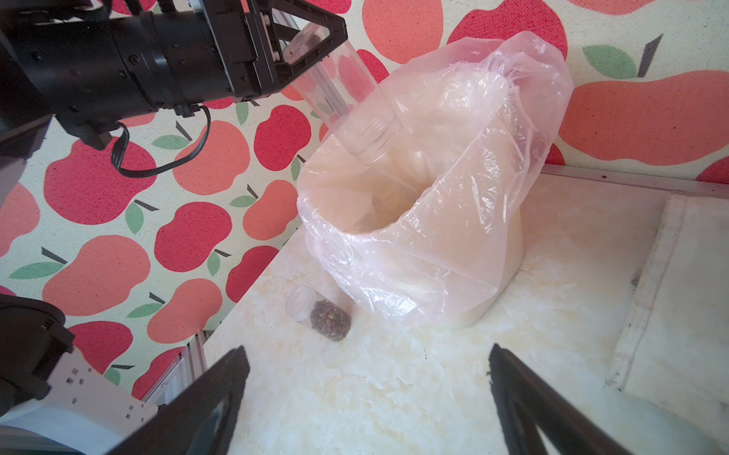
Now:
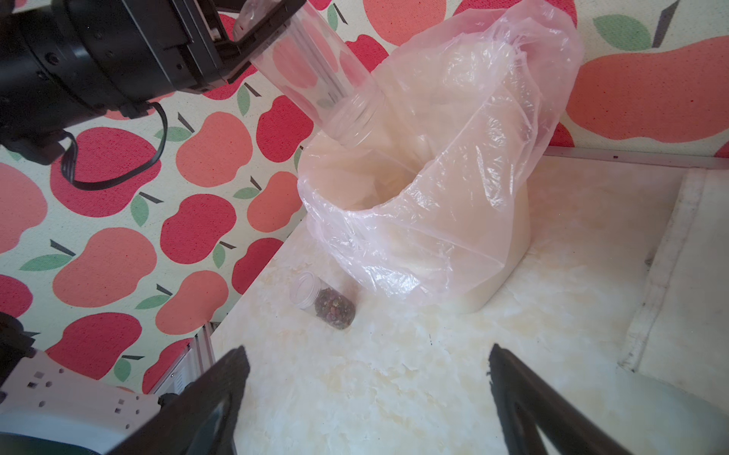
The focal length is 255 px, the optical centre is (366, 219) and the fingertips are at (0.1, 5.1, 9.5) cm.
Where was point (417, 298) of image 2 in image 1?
[413, 320]
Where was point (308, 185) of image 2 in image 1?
[307, 204]
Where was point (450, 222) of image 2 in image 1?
[446, 248]
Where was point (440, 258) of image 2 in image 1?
[436, 281]
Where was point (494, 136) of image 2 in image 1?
[489, 167]
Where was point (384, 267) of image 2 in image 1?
[382, 289]
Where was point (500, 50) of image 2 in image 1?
[494, 81]
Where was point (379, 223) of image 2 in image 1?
[378, 247]
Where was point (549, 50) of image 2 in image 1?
[541, 83]
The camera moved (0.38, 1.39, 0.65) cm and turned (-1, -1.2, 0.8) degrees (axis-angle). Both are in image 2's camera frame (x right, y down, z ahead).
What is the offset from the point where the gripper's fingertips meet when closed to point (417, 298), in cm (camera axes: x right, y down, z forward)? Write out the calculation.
In image 1: (413, 320)
Lens distortion: small, but non-square pixels can throw off triangulation
Depth by eye: about 20.3 cm
Right of the camera: about 4.1 cm
Down from the camera: about 5.9 cm
Offset = (right, down, depth) - fingertips = (4.1, 5.9, 20.3) - (0.1, 5.1, 9.5) = (4.0, 0.8, 10.8) cm
Is that point where the fingertips would close? no
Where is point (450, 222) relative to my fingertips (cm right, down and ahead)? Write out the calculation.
In image 1: (446, 248)
Lens distortion: small, but non-square pixels can throw off triangulation
Depth by eye: about 18.0 cm
Right of the camera = (x - centre x) * depth / focal length = (450 - 366) * 18.0 / 255 = 5.9 cm
Down from the camera = (y - centre y) * depth / focal length = (222 - 219) * 18.0 / 255 = 0.2 cm
Offset = (right, down, depth) - fingertips = (5.9, 0.2, 18.0) - (0.1, 5.1, 9.5) = (5.8, -4.9, 8.5) cm
Is that point where the fingertips would close? no
